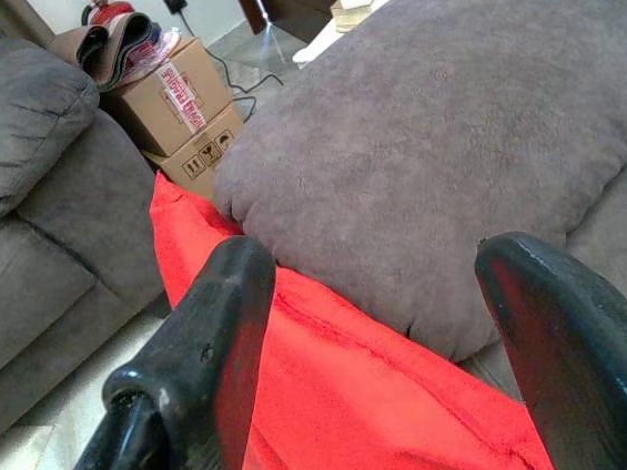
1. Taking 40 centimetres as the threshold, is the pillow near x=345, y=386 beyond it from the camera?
no
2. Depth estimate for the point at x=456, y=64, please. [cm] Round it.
33 centimetres
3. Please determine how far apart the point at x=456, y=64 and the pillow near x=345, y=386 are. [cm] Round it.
25 centimetres
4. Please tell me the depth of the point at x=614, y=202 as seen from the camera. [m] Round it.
0.36 metres
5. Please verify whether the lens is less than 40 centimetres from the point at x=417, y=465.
yes
